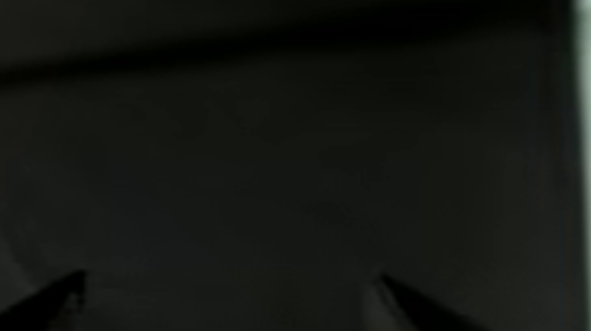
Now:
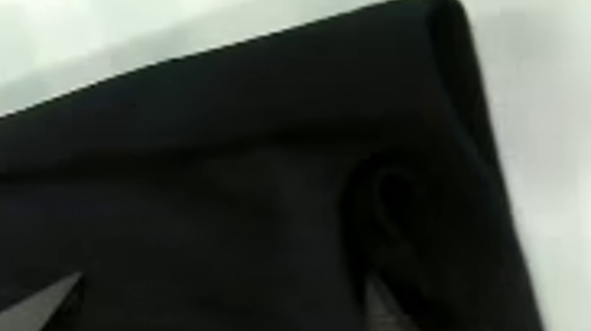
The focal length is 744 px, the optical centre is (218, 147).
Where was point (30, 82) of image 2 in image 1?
out of view
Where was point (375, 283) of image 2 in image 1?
on the gripper
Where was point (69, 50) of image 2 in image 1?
out of view
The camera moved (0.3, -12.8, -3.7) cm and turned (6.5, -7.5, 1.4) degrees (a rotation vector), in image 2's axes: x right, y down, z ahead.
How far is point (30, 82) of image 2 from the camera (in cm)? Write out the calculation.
Match in image 1: out of view, so can't triangulate
Depth ≈ 28.4 cm
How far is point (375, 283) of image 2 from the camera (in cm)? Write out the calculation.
Match in image 1: it moves with the camera, so can't triangulate
Depth ≈ 18.6 cm
